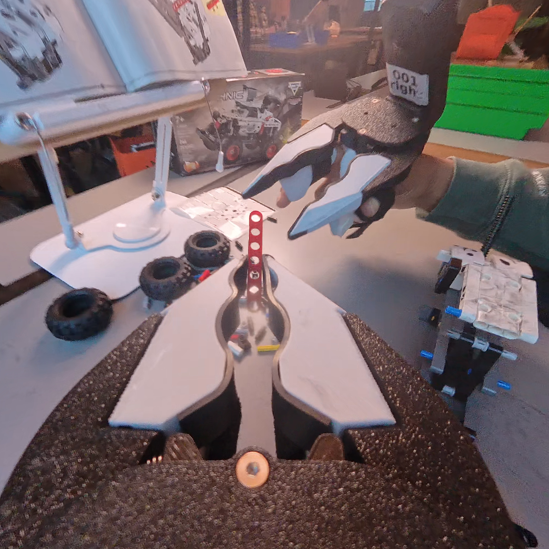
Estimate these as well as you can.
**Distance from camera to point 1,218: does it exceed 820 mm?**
yes

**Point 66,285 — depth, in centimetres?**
31.1 cm

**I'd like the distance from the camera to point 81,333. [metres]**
0.245 m

